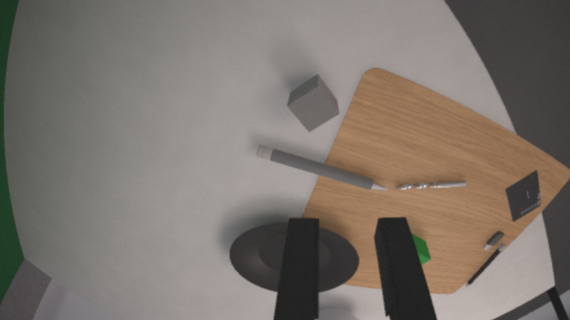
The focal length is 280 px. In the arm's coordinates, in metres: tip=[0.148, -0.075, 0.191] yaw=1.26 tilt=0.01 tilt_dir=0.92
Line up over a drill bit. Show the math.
Drill bit: at (433, 184)
Spot straight below the gripper: (330, 76)
Offset right in the picture ≈ 0.119 m
Offset up in the picture ≈ -0.116 m
Picture right, in the arm's axes = (cos(yaw), sin(yaw)) = (cos(1.26), sin(1.26)) = (0.306, 0.952)
Picture up, in the arm's axes = (-sin(yaw), cos(yaw)) = (-0.952, 0.306)
Move = offset right · picture right + offset up · picture up = 0.119 · (0.306, 0.952) + (-0.116) · (-0.952, 0.306) = (0.147, 0.078) m
Goal = tip + move = (0.148, -0.075) + (0.147, 0.078) = (0.295, 0.003) m
Length of the move = √(0.147² + 0.078²) = 0.166 m
Lined up to begin with (within 0.02 m)? 0.166 ≥ 0.02, so no
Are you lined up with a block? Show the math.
Block: at (312, 103)
Spot straight below the gripper: (330, 76)
Offset right in the picture ≈ -0.014 m
Offset up in the picture ≈ -0.012 m
Picture right, in the arm's axes = (cos(yaw), sin(yaw)) = (cos(1.26), sin(1.26)) = (0.306, 0.952)
Picture up, in the arm's axes = (-sin(yaw), cos(yaw)) = (-0.952, 0.306)
Move = offset right · picture right + offset up · picture up = -0.014 · (0.306, 0.952) + (-0.012) · (-0.952, 0.306) = (0.007, -0.017) m
Goal = tip + move = (0.148, -0.075) + (0.007, -0.017) = (0.155, -0.092) m
Length of the move = √(0.007² + (-0.017)²) = 0.018 m
Lined up (within 0.02 m)? 0.018 < 0.02, so yes
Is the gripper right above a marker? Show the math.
Marker: at (317, 167)
Spot straight below the gripper: (330, 76)
Offset right in the picture ≈ -0.011 m
Offset up in the picture ≈ -0.087 m
Picture right, in the arm's axes = (cos(yaw), sin(yaw)) = (cos(1.26), sin(1.26)) = (0.306, 0.952)
Picture up, in the arm's axes = (-sin(yaw), cos(yaw)) = (-0.952, 0.306)
Move = offset right · picture right + offset up · picture up = -0.011 · (0.306, 0.952) + (-0.087) · (-0.952, 0.306) = (0.079, -0.037) m
Goal = tip + move = (0.148, -0.075) + (0.079, -0.037) = (0.227, -0.112) m
Length of the move = √(0.079² + (-0.037)²) = 0.087 m
Lined up (within 0.02 m)? 0.087 ≥ 0.02, so no
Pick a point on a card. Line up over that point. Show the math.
Card: at (524, 195)
Spot straight below the gripper: (330, 76)
Offset right in the picture ≈ 0.277 m
Offset up in the picture ≈ -0.142 m
Picture right, in the arm's axes = (cos(yaw), sin(yaw)) = (cos(1.26), sin(1.26)) = (0.306, 0.952)
Picture up, in the arm's axes = (-sin(yaw), cos(yaw)) = (-0.952, 0.306)
Move = offset right · picture right + offset up · picture up = 0.277 · (0.306, 0.952) + (-0.142) · (-0.952, 0.306) = (0.220, 0.220) m
Goal = tip + move = (0.148, -0.075) + (0.220, 0.220) = (0.368, 0.145) m
Length of the move = √(0.220² + 0.220²) = 0.311 m
Lined up to begin with (within 0.02 m)? 0.311 ≥ 0.02, so no
